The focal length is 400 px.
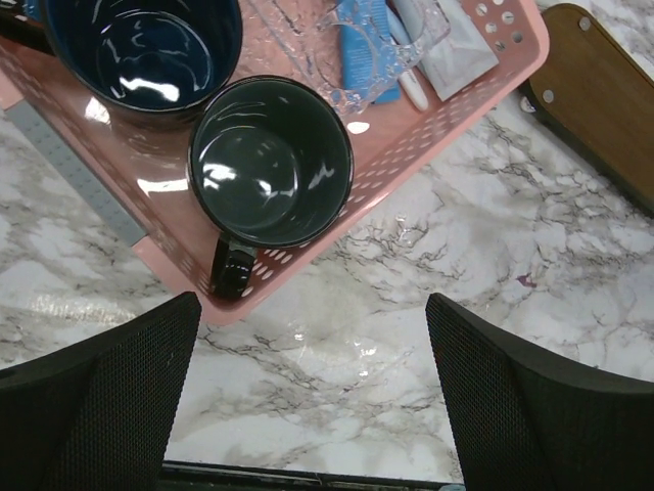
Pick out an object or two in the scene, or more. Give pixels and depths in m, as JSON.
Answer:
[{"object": "pink basket", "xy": [429, 128], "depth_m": 0.293}]

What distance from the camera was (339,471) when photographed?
0.34 m

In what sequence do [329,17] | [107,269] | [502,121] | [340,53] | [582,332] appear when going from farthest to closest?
[582,332] → [502,121] → [340,53] → [107,269] → [329,17]

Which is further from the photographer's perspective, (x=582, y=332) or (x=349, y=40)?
(x=582, y=332)

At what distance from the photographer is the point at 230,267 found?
0.708ft

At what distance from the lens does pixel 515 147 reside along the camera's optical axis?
0.38 meters

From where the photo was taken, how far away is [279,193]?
0.956 feet

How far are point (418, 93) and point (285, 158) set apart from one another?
0.414 ft

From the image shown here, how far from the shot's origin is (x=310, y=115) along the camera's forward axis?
0.746 ft

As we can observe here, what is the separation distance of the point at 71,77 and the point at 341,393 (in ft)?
0.99

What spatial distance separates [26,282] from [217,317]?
142mm

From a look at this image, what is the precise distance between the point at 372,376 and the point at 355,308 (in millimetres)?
64

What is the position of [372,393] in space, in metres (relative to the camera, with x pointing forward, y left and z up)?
(0.346, -0.036, -0.124)

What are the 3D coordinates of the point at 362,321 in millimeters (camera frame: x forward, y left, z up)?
(337, -27, -60)

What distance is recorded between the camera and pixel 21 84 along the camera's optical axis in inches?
7.57

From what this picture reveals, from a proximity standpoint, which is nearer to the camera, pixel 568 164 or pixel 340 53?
pixel 340 53

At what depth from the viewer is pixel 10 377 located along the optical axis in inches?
2.90

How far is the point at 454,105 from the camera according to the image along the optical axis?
303 mm
